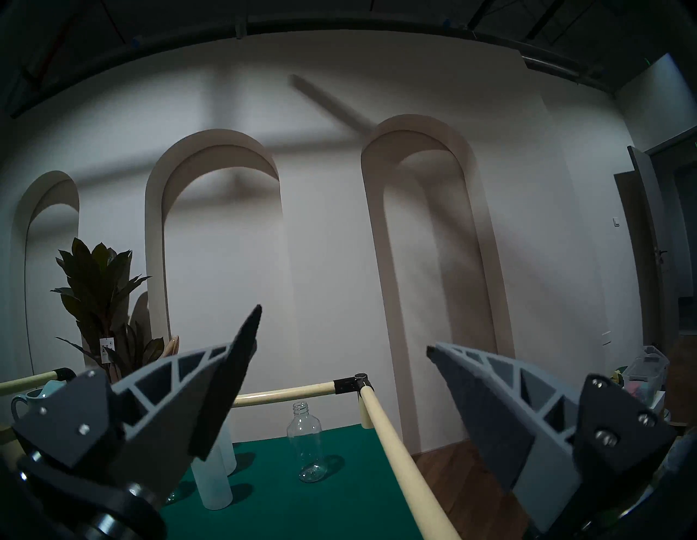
[INFO] foreground pick, the surface at x=200, y=150 vs the surface at x=133, y=151: The surface at x=133, y=151
[INFO] farther from viewpoint the surface at x=211, y=271 vs the surface at x=569, y=54: The surface at x=569, y=54
[INFO] sensor-to-surface at x=442, y=293 distance: 174 centimeters
[INFO] d(the surface at x=133, y=151, the surface at x=578, y=212): 310 centimeters
[INFO] measured distance the surface at x=211, y=271 to the surface at x=200, y=150: 83 centimeters
